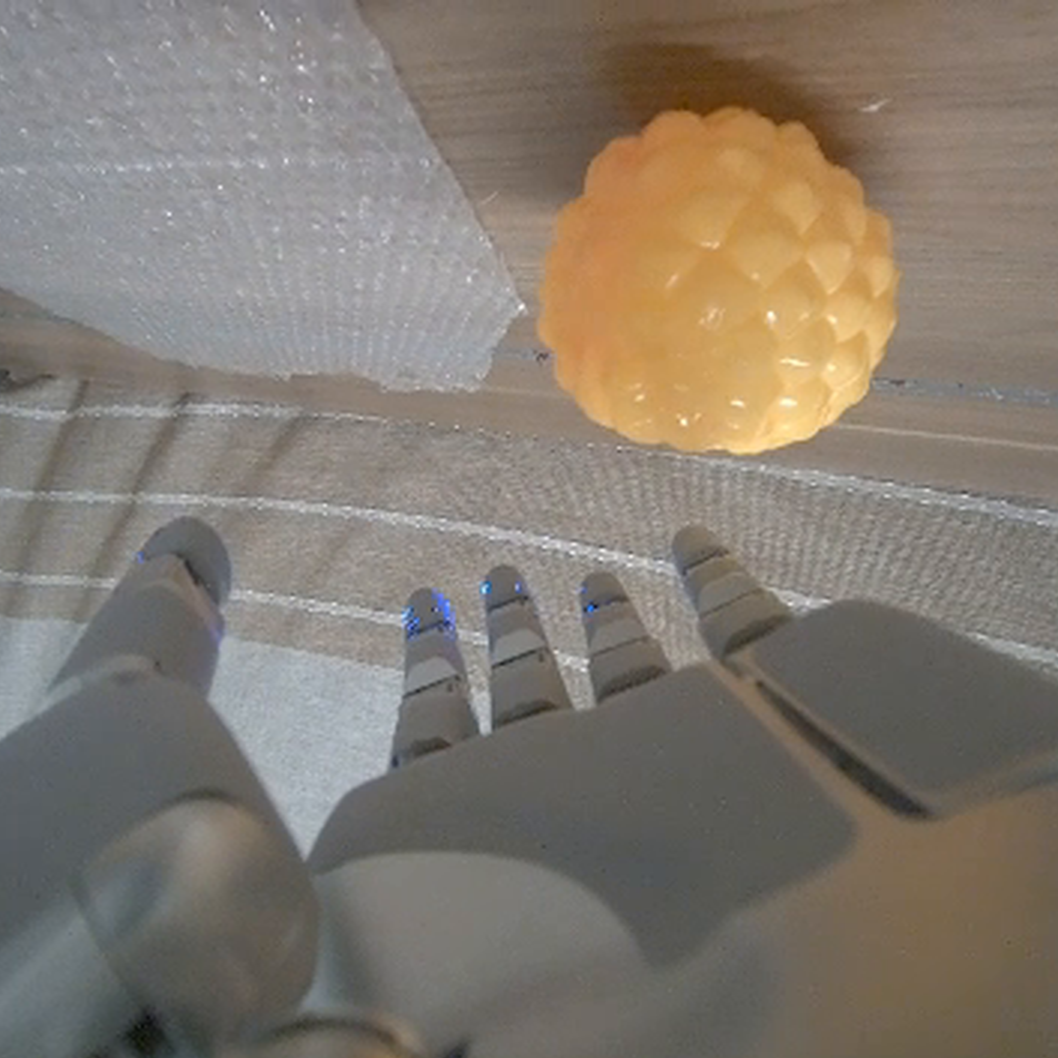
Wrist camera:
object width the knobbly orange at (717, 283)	9.8 centimeters.
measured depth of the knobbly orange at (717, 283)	15.9 centimeters.
